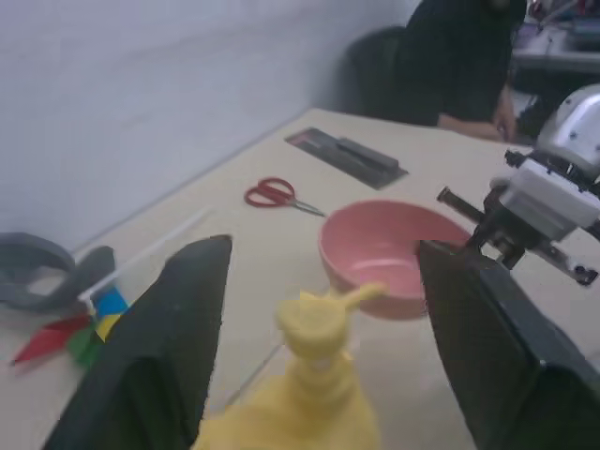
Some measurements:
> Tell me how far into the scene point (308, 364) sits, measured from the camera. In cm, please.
Approximately 15.7 cm.
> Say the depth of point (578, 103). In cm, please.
Point (578, 103) sits about 23.2 cm away.
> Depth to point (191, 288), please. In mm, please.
Somewhere near 72 mm.
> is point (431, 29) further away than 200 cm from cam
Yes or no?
no
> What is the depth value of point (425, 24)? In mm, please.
931 mm.
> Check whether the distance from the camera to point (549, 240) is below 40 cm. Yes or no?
yes
